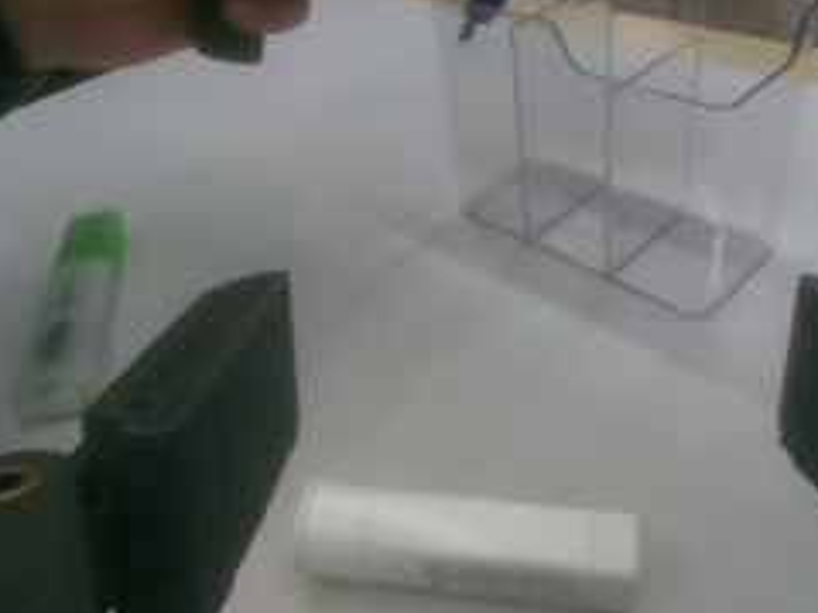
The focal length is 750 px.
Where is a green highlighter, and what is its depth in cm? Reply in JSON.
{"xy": [70, 313], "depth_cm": 28.8}
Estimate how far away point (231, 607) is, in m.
0.203
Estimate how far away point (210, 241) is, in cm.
34.4
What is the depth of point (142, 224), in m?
0.362
